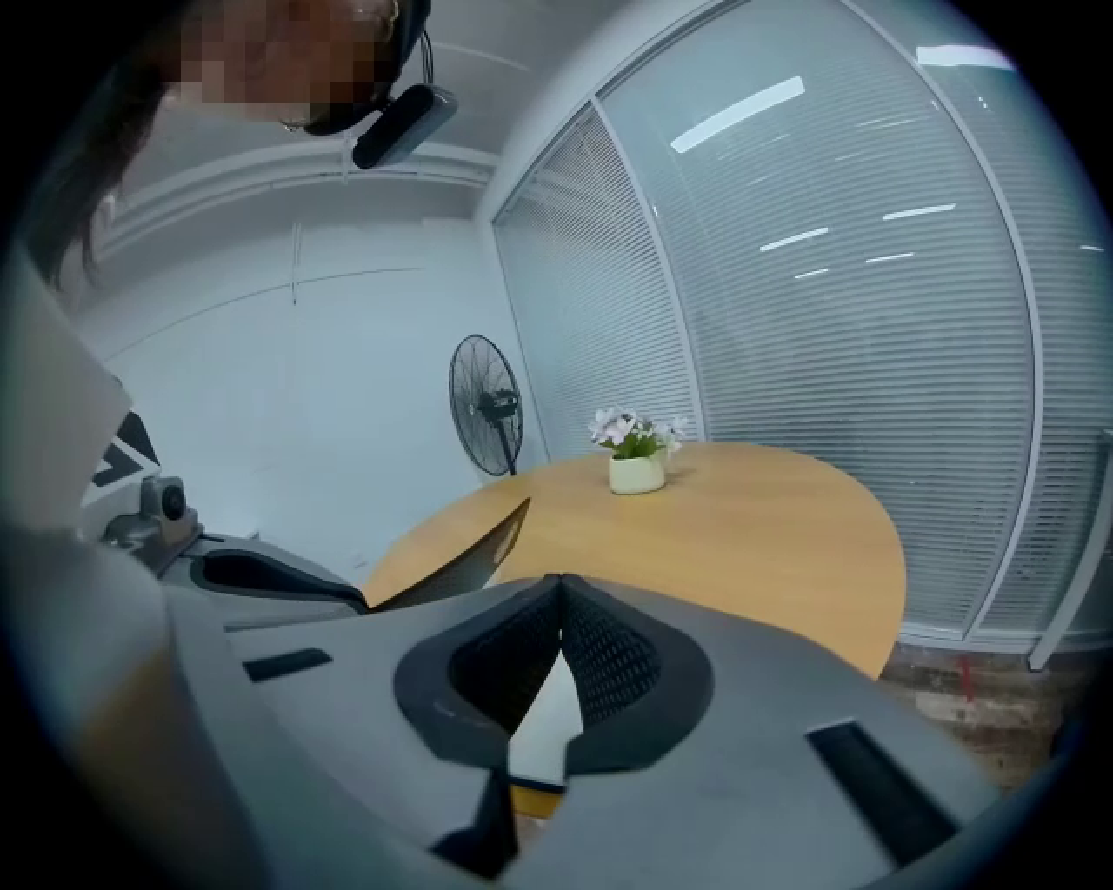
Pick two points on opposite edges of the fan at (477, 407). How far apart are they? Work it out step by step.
Real size ≈ 38.9 cm
Edges: (452, 411), (519, 401)
Apparent size = √((519 − 452)² + (411 − 401)²) = 68 px
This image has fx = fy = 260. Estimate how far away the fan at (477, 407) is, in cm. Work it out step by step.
Distance from the camera = focal length × real size / apparent size = 260 × 38.9 / 68 = 148.7 cm
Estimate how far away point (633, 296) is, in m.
0.955
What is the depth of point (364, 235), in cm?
126.8
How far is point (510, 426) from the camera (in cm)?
150.3
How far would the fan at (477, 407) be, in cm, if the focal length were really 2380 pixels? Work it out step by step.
Distance from the camera = focal length × real size / apparent size = 2380 × 38.9 / 68 = 1361.5 cm
